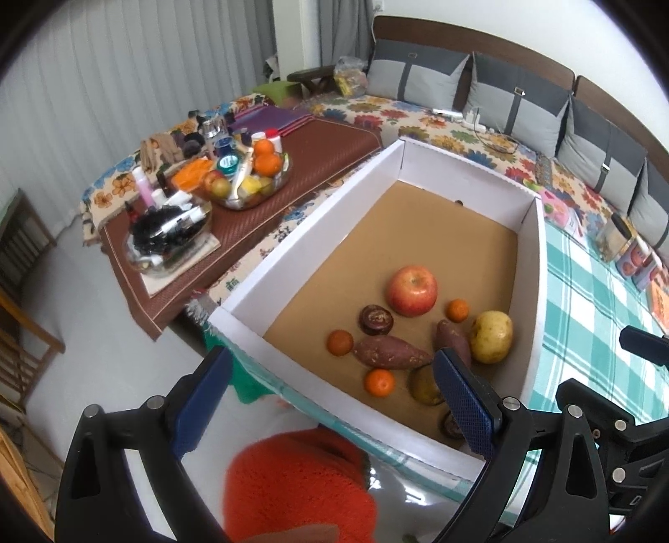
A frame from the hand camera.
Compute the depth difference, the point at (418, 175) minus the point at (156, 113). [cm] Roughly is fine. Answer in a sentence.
Depth difference is -120cm.
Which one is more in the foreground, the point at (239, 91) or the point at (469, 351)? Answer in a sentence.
The point at (469, 351) is nearer the lens.
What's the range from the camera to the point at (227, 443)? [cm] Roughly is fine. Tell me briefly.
Close to 86cm.
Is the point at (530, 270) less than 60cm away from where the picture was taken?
yes
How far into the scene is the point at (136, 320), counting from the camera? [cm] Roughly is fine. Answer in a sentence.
It's roughly 44cm from the lens.
